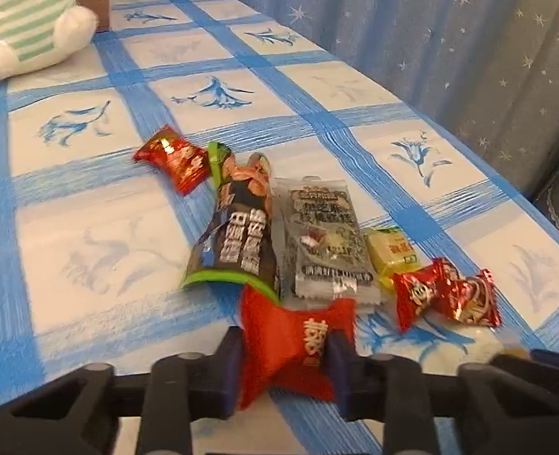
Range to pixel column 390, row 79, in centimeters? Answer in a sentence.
From where the picture was taken, pixel column 390, row 79 is about 84.8 cm away.
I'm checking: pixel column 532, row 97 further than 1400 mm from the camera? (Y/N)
N
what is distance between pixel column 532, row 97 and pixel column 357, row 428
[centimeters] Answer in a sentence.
Measured in 3D, the distance from pixel column 532, row 97 to pixel column 357, row 428 is 107.0 cm.
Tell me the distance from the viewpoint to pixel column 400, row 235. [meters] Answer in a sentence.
Along the camera's viewing axis, pixel column 400, row 235 is 0.234 m out.
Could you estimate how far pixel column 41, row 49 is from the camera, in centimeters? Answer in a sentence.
From the viewpoint of this photo, pixel column 41, row 49 is 30.0 cm away.
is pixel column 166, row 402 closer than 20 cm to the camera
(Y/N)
Y
